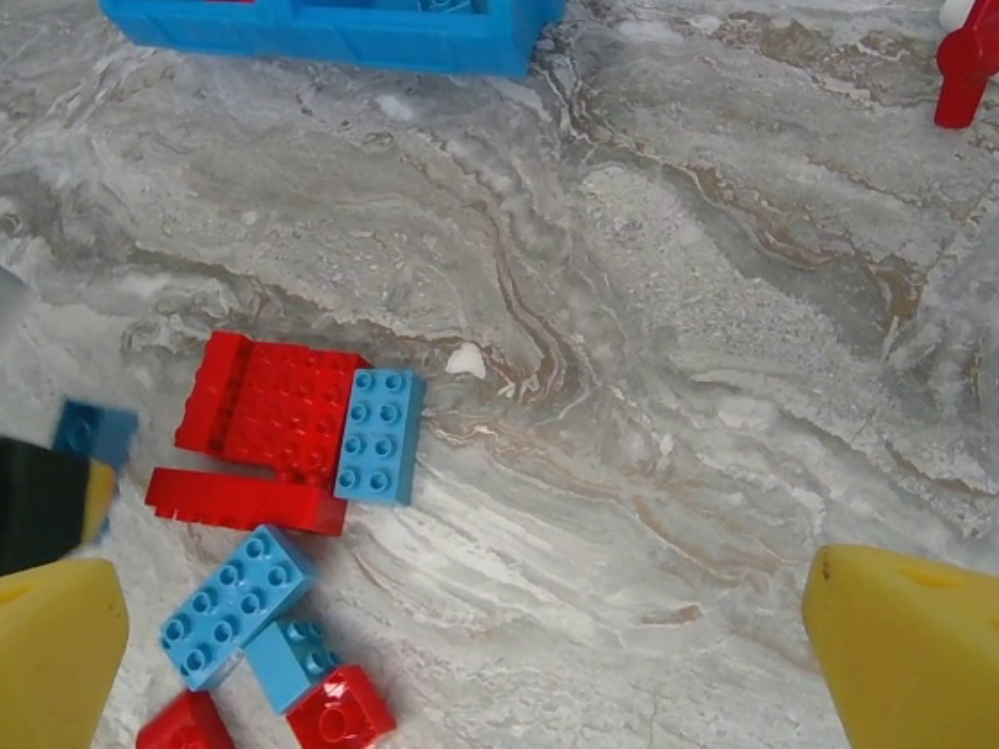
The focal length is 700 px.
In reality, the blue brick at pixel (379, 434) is 35 millimeters wide.
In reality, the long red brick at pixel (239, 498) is 25 millimeters wide.
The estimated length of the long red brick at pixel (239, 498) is 100 millimeters.
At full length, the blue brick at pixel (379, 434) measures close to 63 millimeters.
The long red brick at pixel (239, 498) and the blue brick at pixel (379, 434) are 73 millimeters apart.
